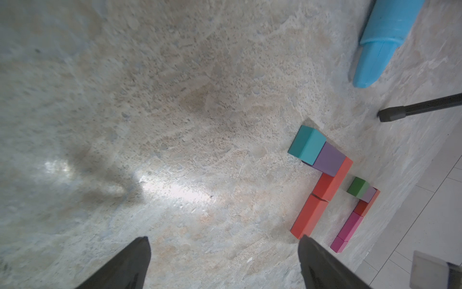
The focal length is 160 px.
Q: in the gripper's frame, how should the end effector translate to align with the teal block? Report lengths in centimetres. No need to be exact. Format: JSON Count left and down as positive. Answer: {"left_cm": -8, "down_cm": -2}
